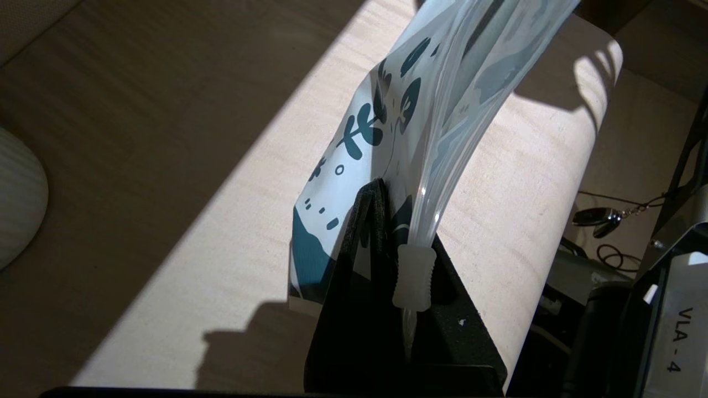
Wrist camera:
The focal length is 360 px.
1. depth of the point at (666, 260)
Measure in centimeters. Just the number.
38
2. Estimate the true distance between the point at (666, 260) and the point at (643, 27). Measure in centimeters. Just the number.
118
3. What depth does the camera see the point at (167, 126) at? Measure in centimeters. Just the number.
21
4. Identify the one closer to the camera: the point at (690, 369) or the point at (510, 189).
point at (510, 189)
